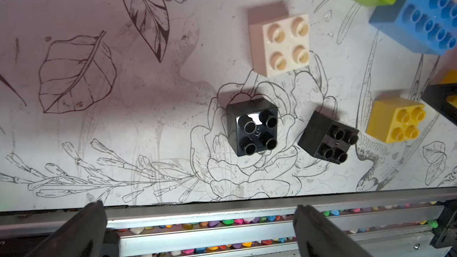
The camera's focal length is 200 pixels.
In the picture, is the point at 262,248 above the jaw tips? No
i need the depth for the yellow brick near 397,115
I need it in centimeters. 17.3
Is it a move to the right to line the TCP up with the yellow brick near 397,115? Yes
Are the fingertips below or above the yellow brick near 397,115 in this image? Below
